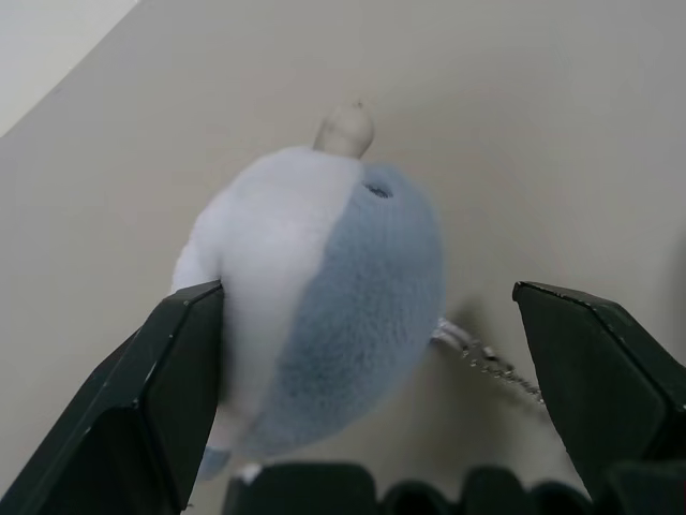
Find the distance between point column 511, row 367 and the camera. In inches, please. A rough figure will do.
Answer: It's roughly 4 inches from the lens.
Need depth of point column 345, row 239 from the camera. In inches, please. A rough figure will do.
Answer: Approximately 3 inches.
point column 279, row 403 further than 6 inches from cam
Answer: no
